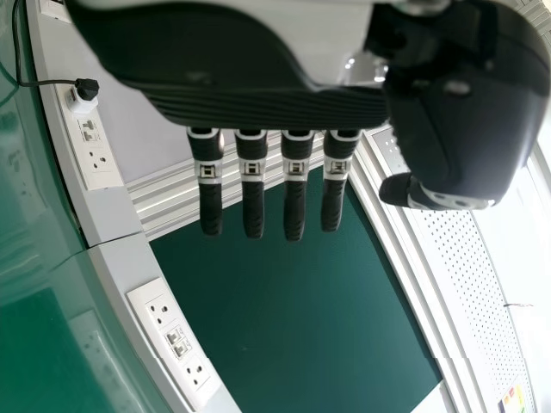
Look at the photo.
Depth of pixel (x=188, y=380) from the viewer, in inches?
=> 15.2 inches from the camera.
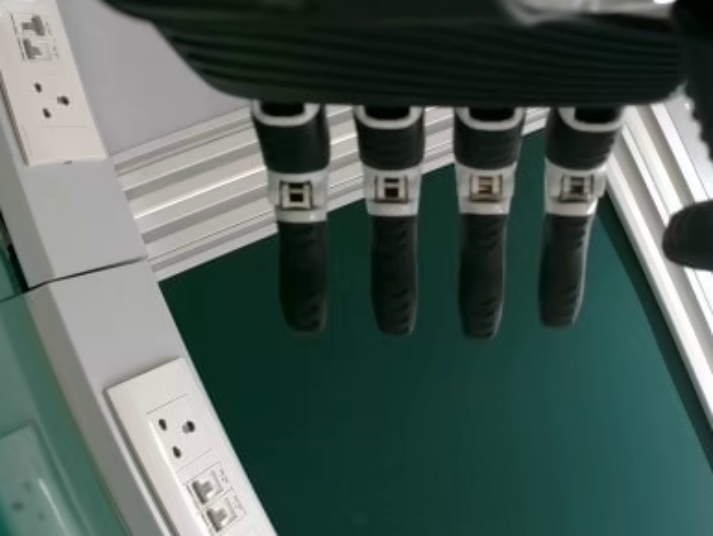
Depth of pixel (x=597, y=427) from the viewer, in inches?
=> 24.0 inches from the camera.
